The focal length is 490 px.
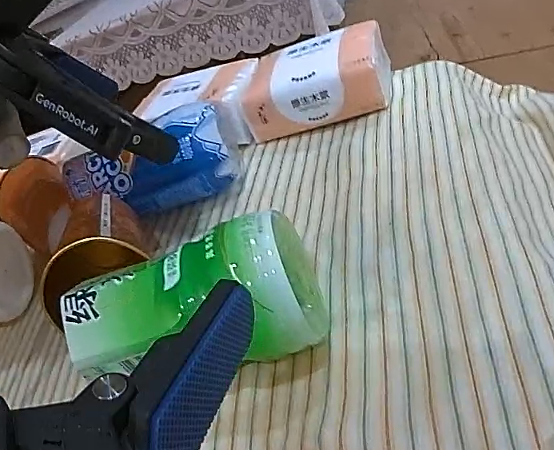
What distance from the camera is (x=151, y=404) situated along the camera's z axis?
0.267 ft

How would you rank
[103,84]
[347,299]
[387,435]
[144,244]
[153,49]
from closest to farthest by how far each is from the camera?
[387,435]
[347,299]
[144,244]
[103,84]
[153,49]

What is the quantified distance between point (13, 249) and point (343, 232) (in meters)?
0.244

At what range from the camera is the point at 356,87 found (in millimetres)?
345

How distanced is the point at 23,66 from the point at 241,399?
181 millimetres

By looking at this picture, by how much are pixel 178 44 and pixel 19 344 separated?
88.1cm

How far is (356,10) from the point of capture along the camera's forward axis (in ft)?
4.870

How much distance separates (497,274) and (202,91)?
0.281 metres

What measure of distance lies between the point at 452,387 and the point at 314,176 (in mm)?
185

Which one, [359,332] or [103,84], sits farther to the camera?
[103,84]

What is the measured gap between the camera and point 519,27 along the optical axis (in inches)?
41.85

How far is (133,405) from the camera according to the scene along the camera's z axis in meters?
0.082

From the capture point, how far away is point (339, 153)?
0.344 metres

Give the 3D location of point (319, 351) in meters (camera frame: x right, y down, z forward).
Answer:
(0.018, 0.061, 0.234)

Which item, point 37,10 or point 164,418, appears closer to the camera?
point 164,418

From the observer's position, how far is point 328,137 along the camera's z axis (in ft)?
1.209

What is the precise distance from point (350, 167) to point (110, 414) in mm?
268

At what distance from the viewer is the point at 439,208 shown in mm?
270

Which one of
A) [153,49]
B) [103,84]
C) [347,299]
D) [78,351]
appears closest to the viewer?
[78,351]

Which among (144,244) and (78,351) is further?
(144,244)

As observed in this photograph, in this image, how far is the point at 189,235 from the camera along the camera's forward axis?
337 millimetres

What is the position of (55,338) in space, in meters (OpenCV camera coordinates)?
(-0.155, 0.079, 0.306)

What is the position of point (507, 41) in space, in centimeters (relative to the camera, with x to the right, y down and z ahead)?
(54.5, -44.2, 103.0)
